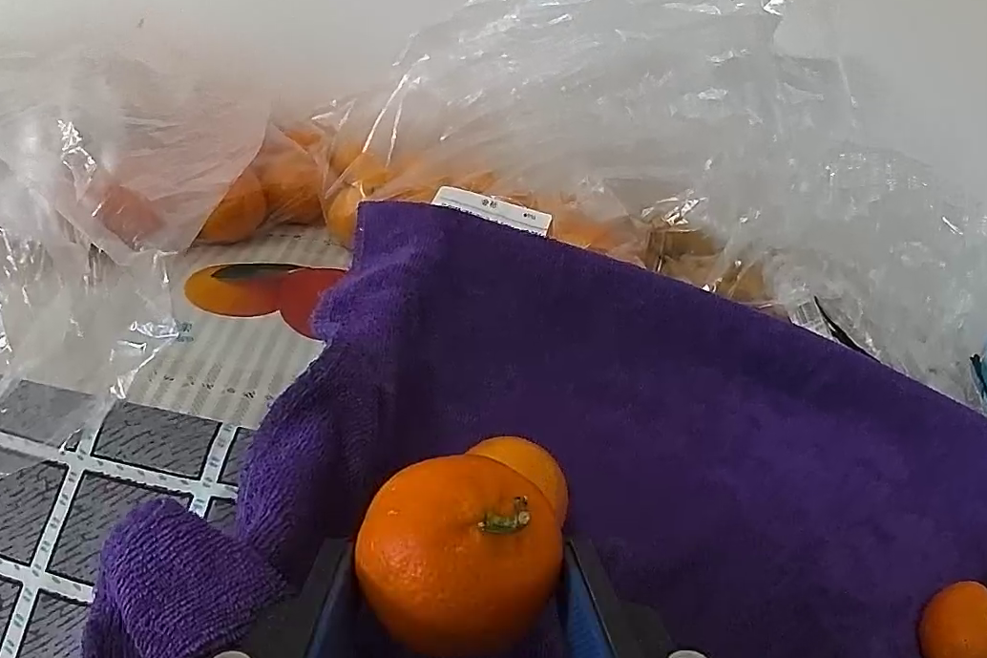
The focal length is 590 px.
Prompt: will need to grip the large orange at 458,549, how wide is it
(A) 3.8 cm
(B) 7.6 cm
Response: A

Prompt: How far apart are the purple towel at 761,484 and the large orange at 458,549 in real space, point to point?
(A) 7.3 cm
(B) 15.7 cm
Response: B

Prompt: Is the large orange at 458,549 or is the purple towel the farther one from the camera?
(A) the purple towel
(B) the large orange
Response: A

